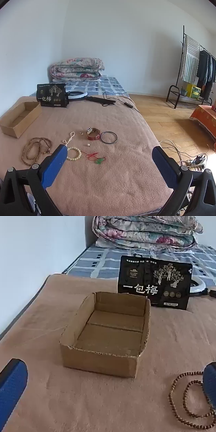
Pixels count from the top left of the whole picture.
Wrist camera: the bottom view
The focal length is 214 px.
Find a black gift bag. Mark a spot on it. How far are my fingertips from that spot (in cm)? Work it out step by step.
Where the fingertips would meet: at (112, 357), depth ≈ 13.1 cm
Black gift bag: at (156, 287), depth ≈ 67.8 cm
Forward = object depth - fingertip depth = 67.8 - 13.1 = 54.7 cm
Right of the fingertips ≈ 13.9 cm
Down from the fingertips ≈ -7.9 cm
Total distance = √(forward² + right² + down²) = √(54.7² + 13.9² + (-7.9)²) = 57.0 cm
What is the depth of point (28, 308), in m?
0.645
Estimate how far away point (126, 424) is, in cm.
32.0
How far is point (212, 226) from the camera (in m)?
1.720
